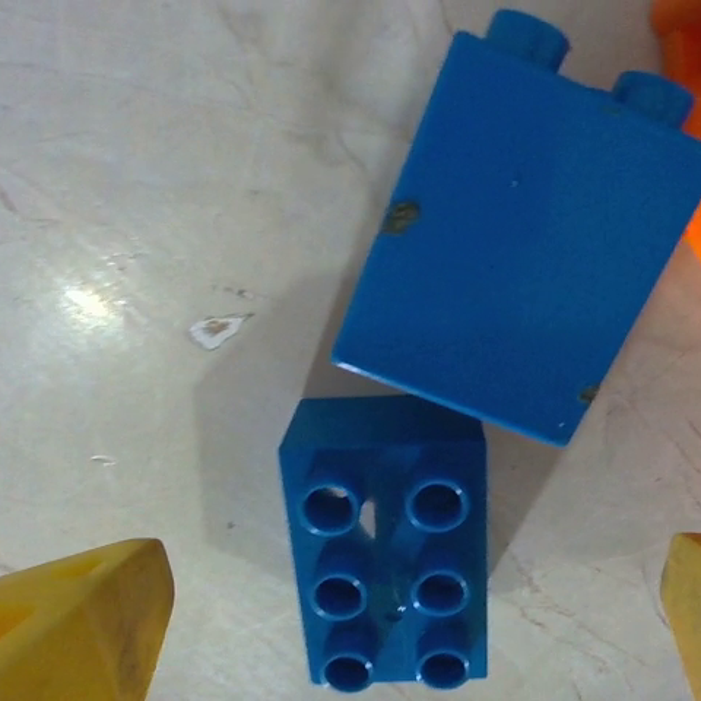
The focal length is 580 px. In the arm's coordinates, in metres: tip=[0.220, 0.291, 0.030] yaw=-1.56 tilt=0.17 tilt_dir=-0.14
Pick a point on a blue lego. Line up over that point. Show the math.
Blue lego: at (395, 595)
Spot straight below the gripper: (415, 568)
Offset right in the picture ≈ -0.004 m
Offset up in the picture ≈ -0.003 m
Picture right, in the arm's axes = (cos(yaw), sin(yaw)) = (cos(-1.56), sin(-1.56)) = (0.011, -1.000)
Picture up, in the arm's axes = (-sin(yaw), cos(yaw)) = (1.000, 0.011)
Move = offset right × picture right + offset up × picture up = -0.004 × (0.011, -1.000) + (-0.003) × (1.000, 0.011) = (-0.003, 0.004) m
Target = tip + move = (0.220, 0.291) + (-0.003, 0.004) = (0.217, 0.295) m
Length of the move = √((-0.003)² + 0.004²) = 0.005 m
Lined up before the move (within 0.02 m)? 0.005 < 0.02, so yes
